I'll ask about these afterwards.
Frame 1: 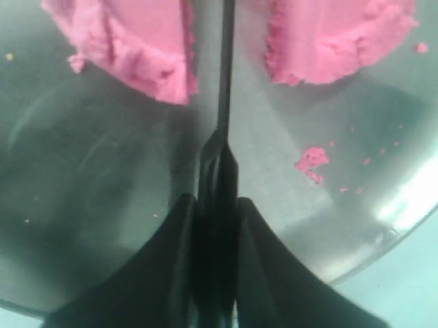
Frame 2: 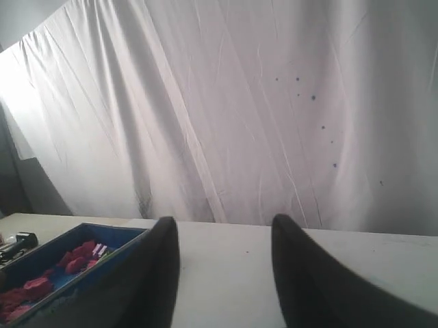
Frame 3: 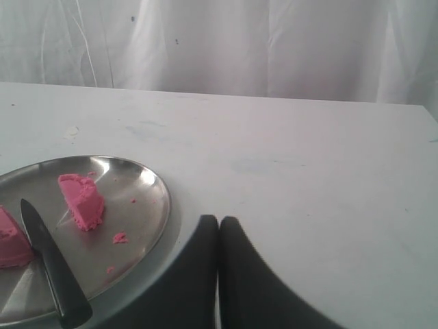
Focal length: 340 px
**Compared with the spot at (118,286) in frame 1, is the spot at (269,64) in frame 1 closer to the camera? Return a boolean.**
false

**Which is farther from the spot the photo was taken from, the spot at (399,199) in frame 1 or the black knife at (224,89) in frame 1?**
the spot at (399,199) in frame 1

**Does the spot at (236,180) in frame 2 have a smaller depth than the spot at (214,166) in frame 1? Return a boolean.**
false

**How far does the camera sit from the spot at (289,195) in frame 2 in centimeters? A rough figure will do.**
~97 centimeters

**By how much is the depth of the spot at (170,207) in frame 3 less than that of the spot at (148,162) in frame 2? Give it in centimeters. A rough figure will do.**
99 centimeters

